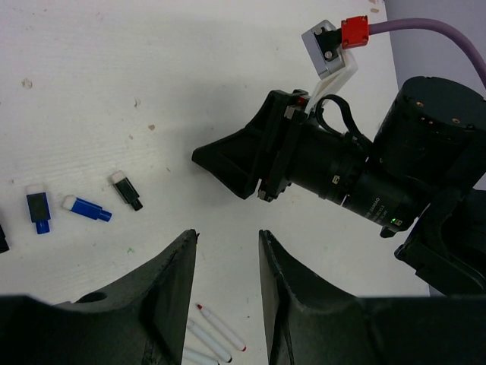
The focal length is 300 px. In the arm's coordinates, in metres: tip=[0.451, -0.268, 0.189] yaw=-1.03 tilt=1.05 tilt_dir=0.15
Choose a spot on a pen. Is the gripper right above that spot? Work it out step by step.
Pen: pixel (235, 340)
Spot straight below the gripper: (137, 222)
Offset right in the image ≈ 0.121 m
Offset up in the image ≈ -0.142 m
Image right, in the arm's axes = (cos(yaw), sin(yaw)) = (cos(-1.03), sin(-1.03)) = (0.515, -0.857)
Image up, in the arm's axes = (-sin(yaw), cos(yaw)) = (0.857, 0.515)
Move = offset right * image right + offset up * image up = 0.121 * (0.515, -0.857) + (-0.142) * (0.857, 0.515) = (-0.059, -0.177) m
Target = tip + move = (0.451, -0.268) + (-0.059, -0.177) = (0.392, -0.445) m
Distance to move = sqrt((-0.059)^2 + (-0.177)^2) = 0.187 m
Lined up (within 0.02 m)? 0.187 >= 0.02, so no
